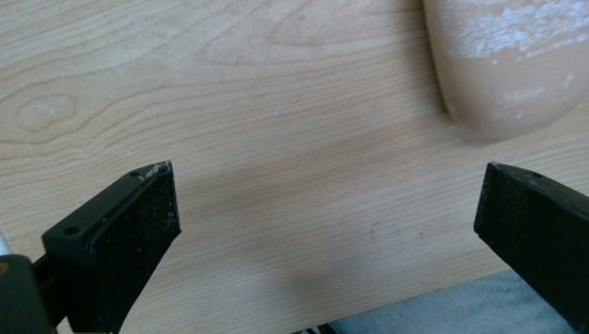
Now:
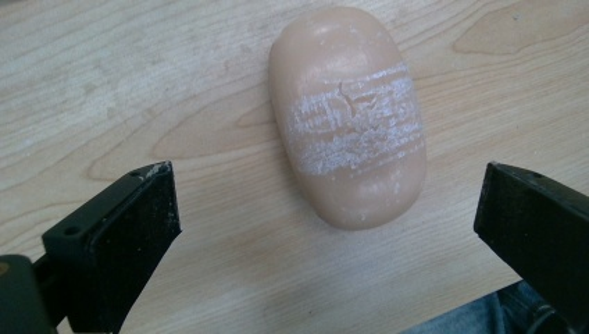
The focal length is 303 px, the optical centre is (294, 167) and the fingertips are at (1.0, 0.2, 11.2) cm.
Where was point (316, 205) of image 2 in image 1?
[457, 101]
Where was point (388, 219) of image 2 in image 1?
[539, 124]
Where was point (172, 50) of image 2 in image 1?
out of view
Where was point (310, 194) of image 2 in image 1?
[456, 85]
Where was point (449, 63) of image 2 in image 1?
out of view
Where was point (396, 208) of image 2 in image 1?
[560, 106]
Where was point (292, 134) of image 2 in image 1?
[450, 7]
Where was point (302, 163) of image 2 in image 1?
[456, 44]
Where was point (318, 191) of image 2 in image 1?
[471, 78]
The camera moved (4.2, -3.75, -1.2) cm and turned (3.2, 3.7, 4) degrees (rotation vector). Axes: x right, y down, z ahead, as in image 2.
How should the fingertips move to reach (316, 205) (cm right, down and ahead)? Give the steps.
Same point in image 1: (457, 101)
Lens distortion: small
Without the rotation = (457, 101) rotated by (-3.2, -3.7, -4) degrees = (427, 110)
Disparity in x = 427 - 316 = 111 px
Pixels from centre = 427 - 294 = 133 px
Depth = (focal length * move right - pixels from centre * move ahead) / disparity = (303 * 4.2 - 133 * (-1.2)) / 111 = (1272.6 - (-159.6)) / 111 = 1432.2 / 111 = 12.9 cm
Right of the camera = (x - centre x) * depth / focal length = (316 - 294) * 12.9 / 303 = 0.9 cm
Down from the camera = (y - centre y) * depth / focal length = (205 - 167) * 12.9 / 303 = 1.6 cm
From the fingertips = (right, down, depth) - fingertips = (0.9, 1.6, 12.9) - (1.0, 0.2, 11.2) = (-0.1, 1.4, 1.7) cm
Would closing now pinch that exact spot? no
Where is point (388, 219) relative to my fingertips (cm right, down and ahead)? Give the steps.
Same point in image 1: (539, 124)
Lens distortion: small
Without the rotation = (539, 124) rotated by (-3.2, -3.7, -4) degrees = (504, 127)
Disparity in x = 504 - 388 = 116 px
Pixels from centre = 504 - 294 = 210 px
Depth = (focal length * move right - pixels from centre * move ahead) / disparity = (303 * 4.2 - 210 * (-1.2)) / 116 = (1272.6 - (-252)) / 116 = 1524.6 / 116 = 13.1 cm
Right of the camera = (x - centre x) * depth / focal length = (388 - 294) * 13.1 / 303 = 4.1 cm
Down from the camera = (y - centre y) * depth / focal length = (219 - 167) * 13.1 / 303 = 2.2 cm
From the fingertips = (right, down, depth) - fingertips = (4.1, 2.2, 13.1) - (1.0, 0.2, 11.2) = (3.1, 2.0, 1.9) cm
Would closing now pinch that exact spot? no
